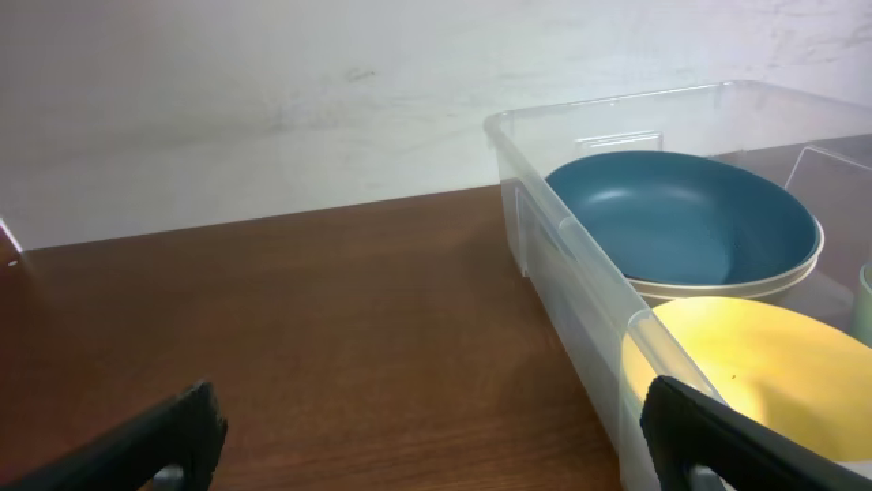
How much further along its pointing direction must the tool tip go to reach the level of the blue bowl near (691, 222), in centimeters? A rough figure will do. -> 31
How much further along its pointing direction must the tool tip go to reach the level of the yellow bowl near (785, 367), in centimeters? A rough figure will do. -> 12
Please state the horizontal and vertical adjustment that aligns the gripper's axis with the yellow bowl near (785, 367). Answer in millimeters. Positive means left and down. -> [-198, 98]
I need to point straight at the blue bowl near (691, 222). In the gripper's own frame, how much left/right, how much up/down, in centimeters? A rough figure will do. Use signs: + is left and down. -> [-24, 9]
